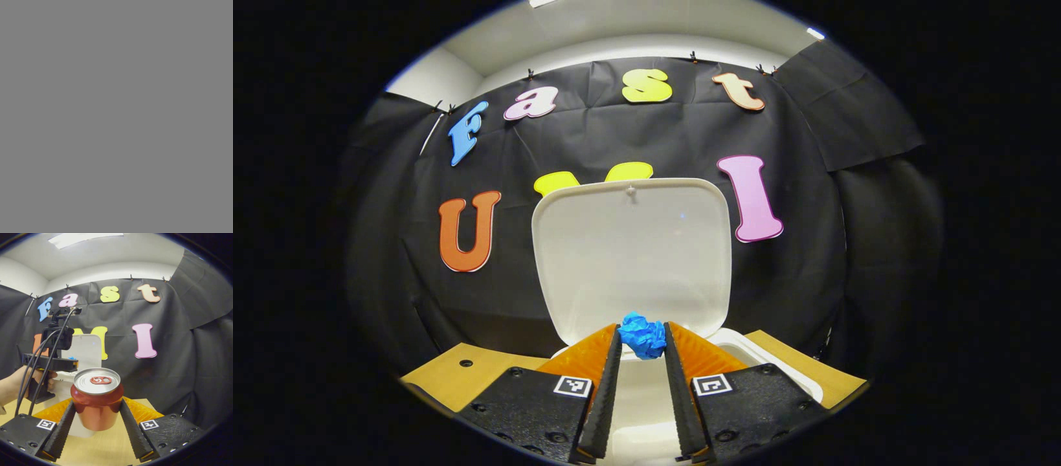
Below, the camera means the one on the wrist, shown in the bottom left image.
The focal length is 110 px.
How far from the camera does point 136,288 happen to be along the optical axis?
86.2 centimetres

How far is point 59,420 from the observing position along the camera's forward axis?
0.208 ft

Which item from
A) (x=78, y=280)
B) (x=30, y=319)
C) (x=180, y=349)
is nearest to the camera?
(x=180, y=349)

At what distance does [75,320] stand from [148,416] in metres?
0.973

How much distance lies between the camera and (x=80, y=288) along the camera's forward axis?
965mm

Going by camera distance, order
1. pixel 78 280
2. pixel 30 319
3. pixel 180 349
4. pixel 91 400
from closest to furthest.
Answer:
pixel 91 400 < pixel 180 349 < pixel 30 319 < pixel 78 280

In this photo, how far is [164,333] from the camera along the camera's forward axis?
2.464 ft

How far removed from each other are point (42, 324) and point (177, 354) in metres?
1.354

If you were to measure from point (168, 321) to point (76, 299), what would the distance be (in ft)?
3.058

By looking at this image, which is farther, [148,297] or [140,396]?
[148,297]

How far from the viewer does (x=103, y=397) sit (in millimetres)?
96

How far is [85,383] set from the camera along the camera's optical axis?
10.7 centimetres

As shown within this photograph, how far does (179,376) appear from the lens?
27.50 inches

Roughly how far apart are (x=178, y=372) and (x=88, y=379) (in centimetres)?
81.3

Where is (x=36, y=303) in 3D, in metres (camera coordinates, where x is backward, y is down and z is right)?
(-0.970, -0.752, -1.064)

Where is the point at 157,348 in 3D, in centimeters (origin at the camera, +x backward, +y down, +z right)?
(-74.4, -0.9, 31.6)

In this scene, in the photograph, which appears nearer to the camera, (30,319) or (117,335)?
(117,335)

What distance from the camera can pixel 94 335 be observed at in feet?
1.434

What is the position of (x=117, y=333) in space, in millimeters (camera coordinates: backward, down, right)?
(-818, -141, 6)

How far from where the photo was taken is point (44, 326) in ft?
2.906

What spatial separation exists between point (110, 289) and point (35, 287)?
172.3 centimetres

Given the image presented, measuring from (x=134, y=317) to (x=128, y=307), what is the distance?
0.403ft

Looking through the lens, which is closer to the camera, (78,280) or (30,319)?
(30,319)
